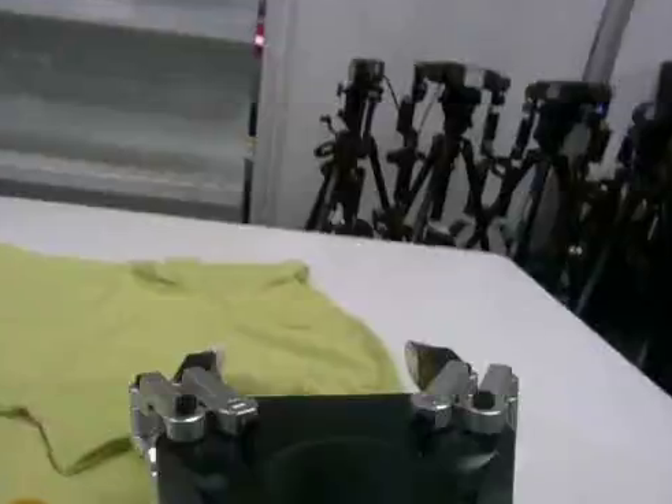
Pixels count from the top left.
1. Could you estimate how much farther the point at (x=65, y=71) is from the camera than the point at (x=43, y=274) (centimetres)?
88.1 centimetres
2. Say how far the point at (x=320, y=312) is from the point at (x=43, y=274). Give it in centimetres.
26.5 centimetres
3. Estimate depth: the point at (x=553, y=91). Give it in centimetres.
119.6 centimetres
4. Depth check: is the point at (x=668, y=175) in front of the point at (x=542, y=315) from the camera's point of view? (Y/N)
N
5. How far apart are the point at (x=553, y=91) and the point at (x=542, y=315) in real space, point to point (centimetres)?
91.0 centimetres
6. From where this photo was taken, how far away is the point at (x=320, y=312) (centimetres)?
42.3 centimetres
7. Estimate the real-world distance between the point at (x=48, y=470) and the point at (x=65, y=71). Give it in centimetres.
141.0 centimetres
